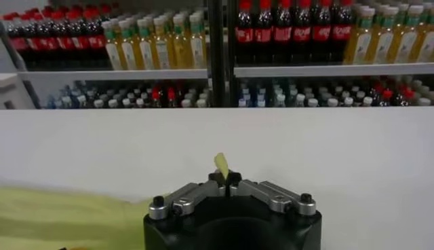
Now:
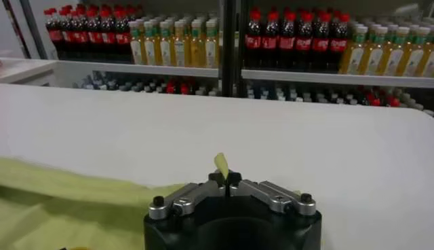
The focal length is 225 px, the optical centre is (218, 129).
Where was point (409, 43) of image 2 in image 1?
[421, 24]
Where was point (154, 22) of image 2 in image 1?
[131, 21]
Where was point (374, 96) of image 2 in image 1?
[383, 86]
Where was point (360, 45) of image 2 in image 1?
[367, 30]
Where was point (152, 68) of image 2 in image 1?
[133, 73]
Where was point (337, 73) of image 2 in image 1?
[341, 63]
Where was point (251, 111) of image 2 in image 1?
[250, 126]
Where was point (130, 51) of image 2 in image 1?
[107, 56]
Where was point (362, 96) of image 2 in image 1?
[369, 87]
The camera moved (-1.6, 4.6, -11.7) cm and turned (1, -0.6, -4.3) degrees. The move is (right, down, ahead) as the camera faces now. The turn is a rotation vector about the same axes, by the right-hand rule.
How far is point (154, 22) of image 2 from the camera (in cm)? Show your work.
Same point in image 1: (131, 21)
Lens distortion: small
Corrected for the turn = (131, 21) rotated by (-1, 0.6, 4.3) degrees = (142, 20)
Disparity in x = 142 - 154 = -12 px
Pixels from centre = 142 - 218 = -76 px
Depth = (focal length * move right - pixels from centre * move ahead) / disparity = (225 * (-1.6) - (-76) * (-11.7)) / (-12) = (-360 - 889.2) / (-12) = -1249.2 / (-12) = 104.1 cm
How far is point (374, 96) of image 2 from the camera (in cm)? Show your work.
Same point in image 1: (383, 86)
Lens distortion: small
Corrected for the turn = (383, 86) rotated by (-1, 0.6, 4.3) degrees = (389, 102)
Disparity in x = 389 - 374 = 15 px
Pixels from centre = 389 - 218 = 171 px
Depth = (focal length * move right - pixels from centre * move ahead) / disparity = (225 * (-1.6) - 171 * (-11.7)) / 15 = (-360 - (-2000.7)) / 15 = 1640.7 / 15 = 109.4 cm
